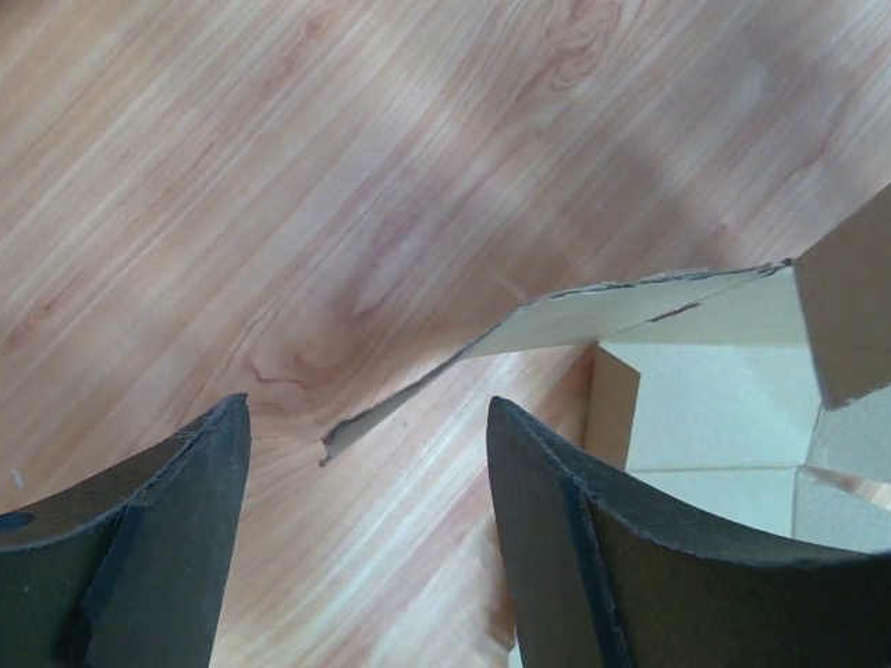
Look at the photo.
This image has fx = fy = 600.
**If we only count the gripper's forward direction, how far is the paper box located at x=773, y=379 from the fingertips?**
7.6 cm forward.

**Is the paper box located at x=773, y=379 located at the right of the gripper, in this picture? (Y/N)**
Y

